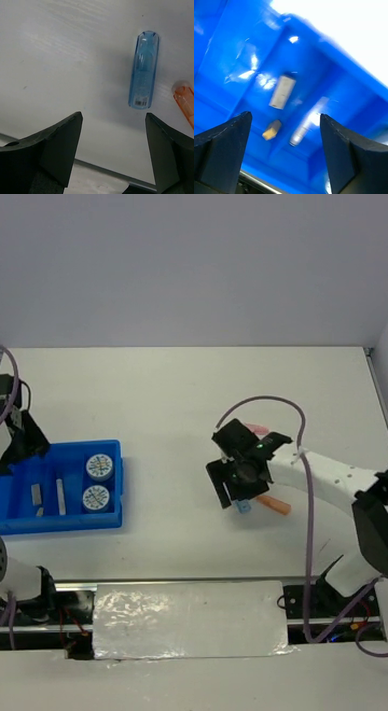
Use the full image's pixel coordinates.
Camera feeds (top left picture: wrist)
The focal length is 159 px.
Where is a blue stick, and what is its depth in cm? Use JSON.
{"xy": [144, 75], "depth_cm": 16.1}
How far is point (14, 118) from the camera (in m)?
0.229
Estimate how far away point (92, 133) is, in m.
0.230
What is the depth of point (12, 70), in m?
0.186
